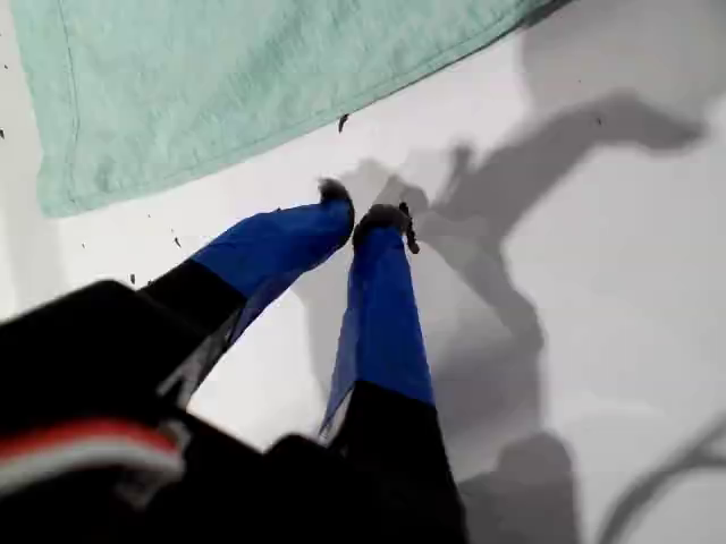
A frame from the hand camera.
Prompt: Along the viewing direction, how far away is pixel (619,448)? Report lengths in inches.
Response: 6.8 in

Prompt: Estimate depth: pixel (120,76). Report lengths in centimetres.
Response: 22.6 cm

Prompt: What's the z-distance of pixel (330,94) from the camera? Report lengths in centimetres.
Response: 18.6 cm

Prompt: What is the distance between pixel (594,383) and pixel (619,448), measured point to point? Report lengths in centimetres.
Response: 2.2 cm

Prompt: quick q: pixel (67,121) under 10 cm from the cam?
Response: no

